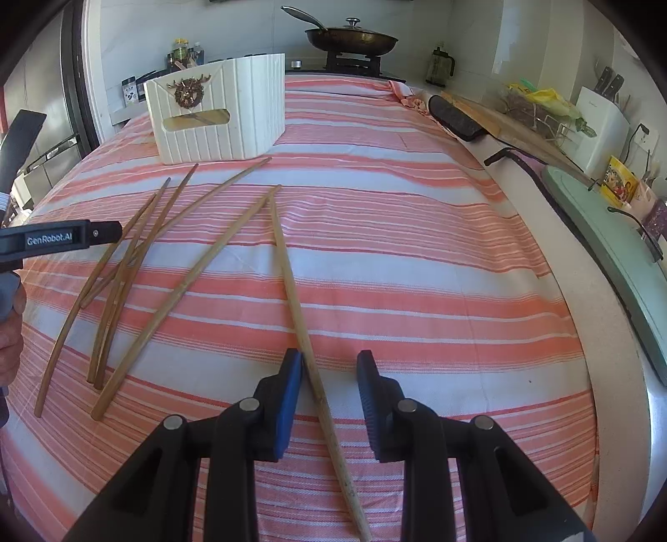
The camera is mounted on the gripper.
Operator: Any idea how far the point at <274, 449> is from the tablecloth at <417, 249>?
[a] 16.0 cm [b] 28.6 cm
Robot: [a] 16.0 cm
Operator: In this picture, how far from the camera is the striped cloth at <417, 271>?
[a] 64.5 cm [b] 16.6 cm [c] 32.8 cm [d] 8.4 cm
Robot: [b] 16.6 cm
Operator: Find the distance between the point at <265, 347> and the white holder at <217, 121>.
[a] 76.2 cm [b] 24.7 cm [c] 43.4 cm [d] 14.1 cm
Robot: [b] 24.7 cm
